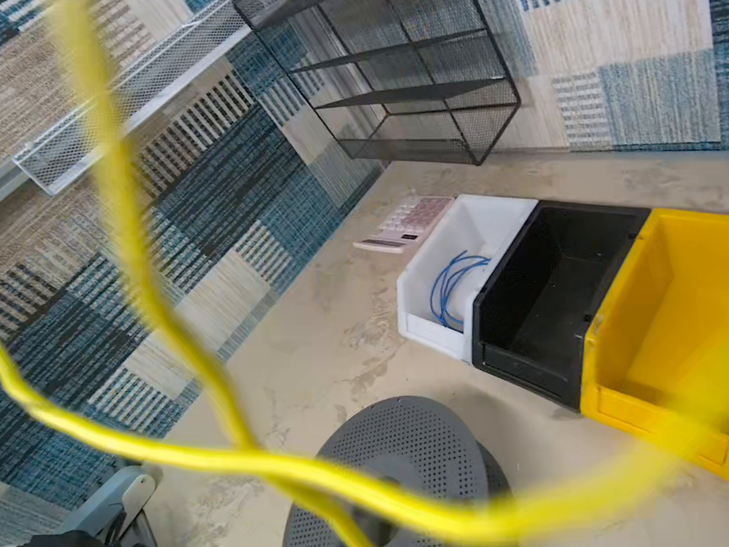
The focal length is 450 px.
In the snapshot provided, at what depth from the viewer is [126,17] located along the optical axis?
727 millimetres

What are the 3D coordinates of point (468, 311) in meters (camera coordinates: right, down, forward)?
(0.109, 0.036, 0.454)

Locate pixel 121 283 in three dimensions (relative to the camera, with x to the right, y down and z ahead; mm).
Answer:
(-386, 15, 784)

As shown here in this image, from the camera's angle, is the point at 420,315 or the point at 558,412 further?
the point at 420,315

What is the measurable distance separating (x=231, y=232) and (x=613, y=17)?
26.71 inches

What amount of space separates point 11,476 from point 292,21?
824 millimetres

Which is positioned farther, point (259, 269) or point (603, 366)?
point (259, 269)

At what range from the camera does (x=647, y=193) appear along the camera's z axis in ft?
1.652

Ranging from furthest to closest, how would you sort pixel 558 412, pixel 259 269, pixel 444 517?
pixel 259 269 → pixel 558 412 → pixel 444 517

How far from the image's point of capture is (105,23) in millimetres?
714

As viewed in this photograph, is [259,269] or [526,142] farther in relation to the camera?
[259,269]

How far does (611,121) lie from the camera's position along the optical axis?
1.911 ft

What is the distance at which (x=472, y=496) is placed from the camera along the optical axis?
34.0 centimetres

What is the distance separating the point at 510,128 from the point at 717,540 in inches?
23.00

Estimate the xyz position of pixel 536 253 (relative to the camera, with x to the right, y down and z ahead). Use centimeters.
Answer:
(19.3, -2.1, 48.4)

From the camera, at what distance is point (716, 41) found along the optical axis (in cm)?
43.6

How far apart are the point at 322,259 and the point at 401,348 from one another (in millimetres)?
321

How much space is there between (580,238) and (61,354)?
0.769 m

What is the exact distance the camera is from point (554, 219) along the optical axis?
0.478m

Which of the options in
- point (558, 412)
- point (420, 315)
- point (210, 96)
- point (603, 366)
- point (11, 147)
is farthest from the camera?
point (210, 96)

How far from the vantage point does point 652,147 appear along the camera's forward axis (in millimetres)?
564

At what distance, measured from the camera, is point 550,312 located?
0.478m

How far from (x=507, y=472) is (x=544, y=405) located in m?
0.070
